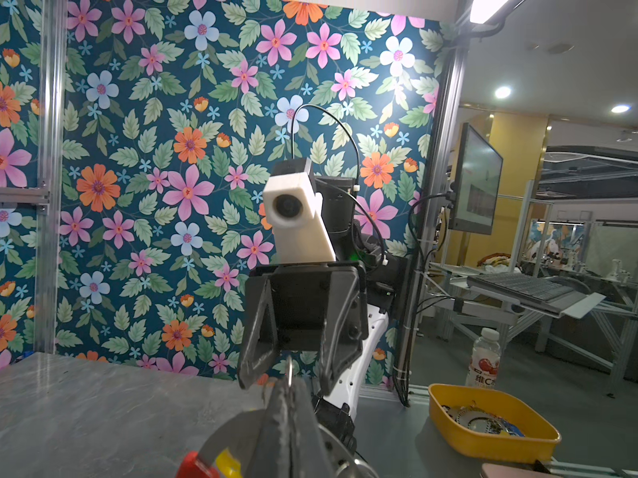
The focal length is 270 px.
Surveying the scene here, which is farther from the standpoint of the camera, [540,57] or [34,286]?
[540,57]

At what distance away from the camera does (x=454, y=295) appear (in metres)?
0.769

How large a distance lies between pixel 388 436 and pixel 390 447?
0.093 feet

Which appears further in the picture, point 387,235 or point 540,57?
point 540,57

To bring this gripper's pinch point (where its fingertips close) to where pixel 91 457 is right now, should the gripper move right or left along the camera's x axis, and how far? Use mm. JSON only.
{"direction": "left", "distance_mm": 385}

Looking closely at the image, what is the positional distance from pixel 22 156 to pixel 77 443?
0.626m

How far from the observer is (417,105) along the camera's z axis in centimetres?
72.0

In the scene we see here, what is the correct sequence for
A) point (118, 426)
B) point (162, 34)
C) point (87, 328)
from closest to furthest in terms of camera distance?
point (118, 426) < point (162, 34) < point (87, 328)

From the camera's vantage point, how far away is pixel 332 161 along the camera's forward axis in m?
0.713

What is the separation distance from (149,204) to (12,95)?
356 mm

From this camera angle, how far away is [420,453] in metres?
0.584

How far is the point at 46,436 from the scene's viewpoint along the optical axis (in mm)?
435

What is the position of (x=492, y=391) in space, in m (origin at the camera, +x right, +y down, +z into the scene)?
(0.446, 0.373, 0.744)

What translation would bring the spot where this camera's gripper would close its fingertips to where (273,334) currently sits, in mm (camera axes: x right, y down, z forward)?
(-28, 23, 127)

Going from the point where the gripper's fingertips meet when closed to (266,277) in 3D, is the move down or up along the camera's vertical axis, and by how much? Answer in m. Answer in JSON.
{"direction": "up", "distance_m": 0.021}

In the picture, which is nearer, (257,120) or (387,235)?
(257,120)

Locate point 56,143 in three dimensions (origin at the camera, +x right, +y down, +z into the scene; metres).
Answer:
(-0.696, -0.237, 0.640)

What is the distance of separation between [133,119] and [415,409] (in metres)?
1.026

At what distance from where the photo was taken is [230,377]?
2.484 ft

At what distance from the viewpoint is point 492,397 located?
29.06 inches

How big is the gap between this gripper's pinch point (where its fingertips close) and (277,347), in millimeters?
142

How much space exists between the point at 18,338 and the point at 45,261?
19.4 centimetres

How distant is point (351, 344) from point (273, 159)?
57.6cm

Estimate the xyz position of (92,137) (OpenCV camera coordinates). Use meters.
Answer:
(-0.606, -0.254, 0.656)

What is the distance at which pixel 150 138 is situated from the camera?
66.8 centimetres

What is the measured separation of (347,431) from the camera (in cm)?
35.8

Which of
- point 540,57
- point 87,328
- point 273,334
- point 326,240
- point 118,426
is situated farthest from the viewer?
point 540,57
